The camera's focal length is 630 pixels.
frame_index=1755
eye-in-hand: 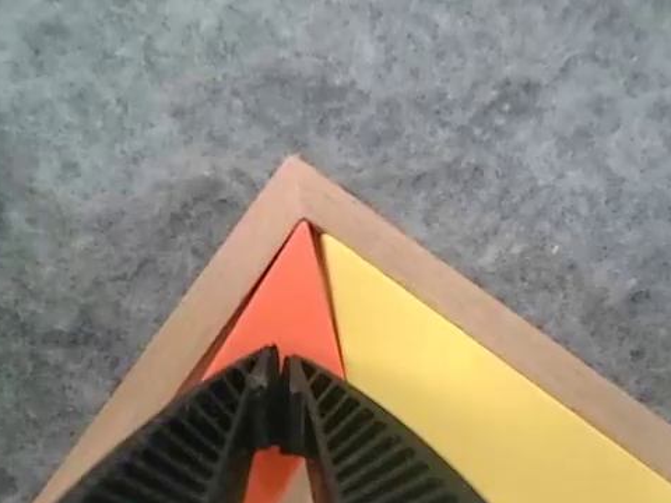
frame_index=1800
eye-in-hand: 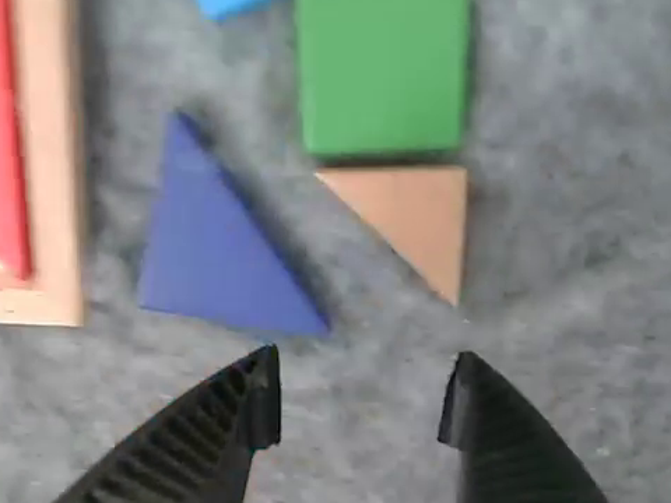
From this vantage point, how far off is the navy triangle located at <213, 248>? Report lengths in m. 0.144
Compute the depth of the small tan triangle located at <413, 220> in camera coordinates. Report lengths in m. 0.146
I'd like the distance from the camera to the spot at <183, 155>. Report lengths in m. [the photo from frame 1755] 0.134
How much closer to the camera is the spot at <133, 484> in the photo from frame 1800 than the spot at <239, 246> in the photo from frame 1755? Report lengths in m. 0.044
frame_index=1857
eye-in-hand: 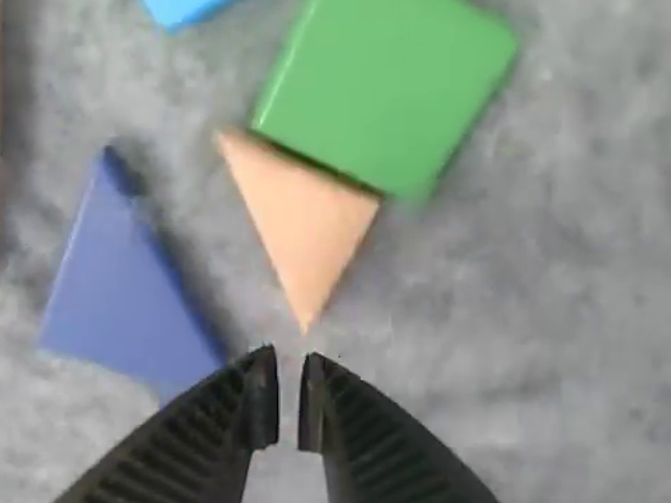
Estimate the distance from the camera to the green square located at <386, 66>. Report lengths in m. 0.109
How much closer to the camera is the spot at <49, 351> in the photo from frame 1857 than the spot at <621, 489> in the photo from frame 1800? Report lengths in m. 0.047
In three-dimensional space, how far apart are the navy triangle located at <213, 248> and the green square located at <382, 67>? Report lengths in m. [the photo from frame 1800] 0.054
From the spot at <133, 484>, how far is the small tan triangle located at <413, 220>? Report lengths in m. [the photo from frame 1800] 0.085
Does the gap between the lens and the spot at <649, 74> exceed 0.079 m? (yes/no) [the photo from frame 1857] Yes
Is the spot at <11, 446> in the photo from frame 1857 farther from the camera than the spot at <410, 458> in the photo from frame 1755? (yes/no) Yes
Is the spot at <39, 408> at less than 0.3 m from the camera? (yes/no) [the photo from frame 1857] Yes
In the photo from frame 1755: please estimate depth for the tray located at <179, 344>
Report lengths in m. 0.124
